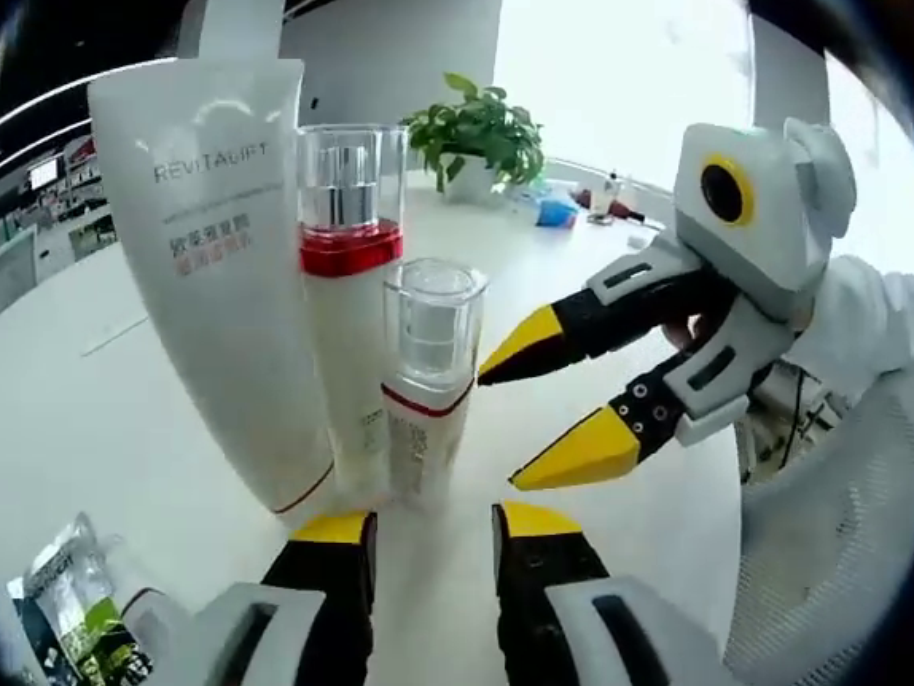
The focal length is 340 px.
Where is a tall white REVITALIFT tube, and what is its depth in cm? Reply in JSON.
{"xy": [196, 136], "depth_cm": 4.9}
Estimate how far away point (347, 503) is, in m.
0.16
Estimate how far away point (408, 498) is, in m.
0.16
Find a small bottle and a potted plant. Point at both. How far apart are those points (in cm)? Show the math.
Small bottle: at (433, 295), depth ~ 9.7 cm
Potted plant: at (480, 144), depth ~ 69.7 cm
Offset across the image ~ 49.7 cm
Depth offset = 69.7 - 9.7 = 60.0 cm
Total distance = sqrt(offset across the image**2 + depth offset**2) = sqrt(49.7**2 + 60.0**2) = 77.9 cm
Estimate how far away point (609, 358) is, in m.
0.29
